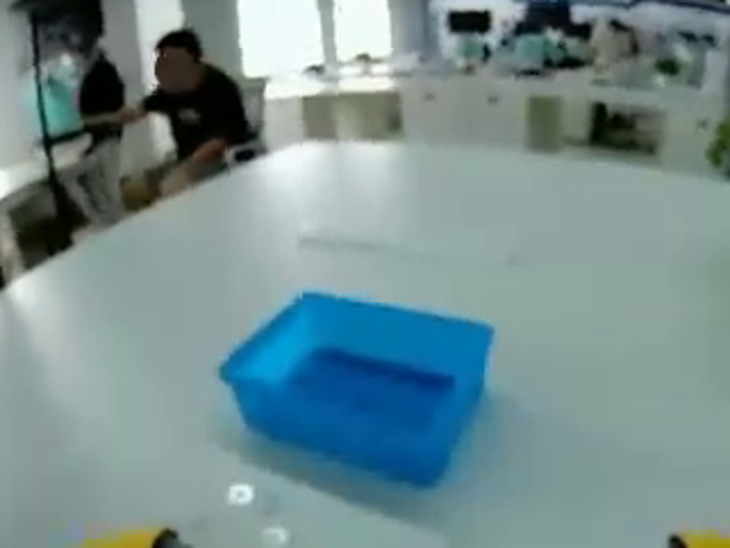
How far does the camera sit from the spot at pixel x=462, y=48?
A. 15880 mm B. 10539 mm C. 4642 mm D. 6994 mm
C
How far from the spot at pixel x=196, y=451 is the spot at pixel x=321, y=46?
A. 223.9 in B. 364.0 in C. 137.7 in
A
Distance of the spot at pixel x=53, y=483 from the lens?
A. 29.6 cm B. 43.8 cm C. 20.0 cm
A
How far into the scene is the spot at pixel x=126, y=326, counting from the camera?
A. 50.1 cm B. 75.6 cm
A
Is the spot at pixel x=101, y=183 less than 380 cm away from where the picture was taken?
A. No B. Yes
B
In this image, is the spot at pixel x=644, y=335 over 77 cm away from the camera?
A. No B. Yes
A
